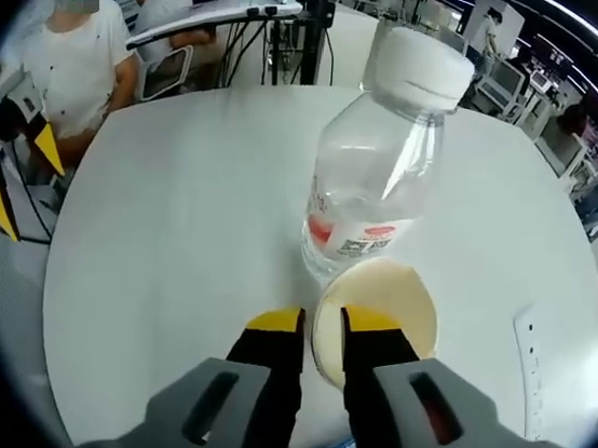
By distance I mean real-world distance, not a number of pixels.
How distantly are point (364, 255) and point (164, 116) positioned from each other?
1.123 ft

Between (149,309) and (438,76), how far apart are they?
0.229 metres

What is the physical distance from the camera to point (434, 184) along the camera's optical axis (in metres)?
0.252

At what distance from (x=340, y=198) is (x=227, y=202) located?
15.0cm

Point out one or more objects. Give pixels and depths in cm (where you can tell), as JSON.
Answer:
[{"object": "cup", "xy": [385, 310]}, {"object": "white table", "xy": [176, 234], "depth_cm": 19.0}, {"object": "clear bottle", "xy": [376, 175]}, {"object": "seated person", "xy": [73, 56]}]

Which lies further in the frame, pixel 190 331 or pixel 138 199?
pixel 138 199

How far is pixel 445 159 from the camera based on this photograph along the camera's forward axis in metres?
0.281

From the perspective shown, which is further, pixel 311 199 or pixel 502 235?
pixel 502 235

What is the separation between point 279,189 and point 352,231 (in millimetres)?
140

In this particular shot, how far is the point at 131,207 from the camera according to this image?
0.198 meters

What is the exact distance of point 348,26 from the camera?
112.0 centimetres

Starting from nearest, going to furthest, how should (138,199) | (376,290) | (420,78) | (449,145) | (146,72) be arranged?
(420,78) < (376,290) < (138,199) < (449,145) < (146,72)

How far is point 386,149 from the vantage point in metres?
0.070

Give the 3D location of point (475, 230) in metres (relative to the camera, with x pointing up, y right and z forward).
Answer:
(-0.013, 0.217, 0.221)

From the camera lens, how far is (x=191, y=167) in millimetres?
231

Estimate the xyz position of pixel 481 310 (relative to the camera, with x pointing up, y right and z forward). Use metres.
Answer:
(-0.097, 0.189, 0.171)

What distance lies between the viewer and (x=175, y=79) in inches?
44.05

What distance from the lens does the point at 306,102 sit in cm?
31.4
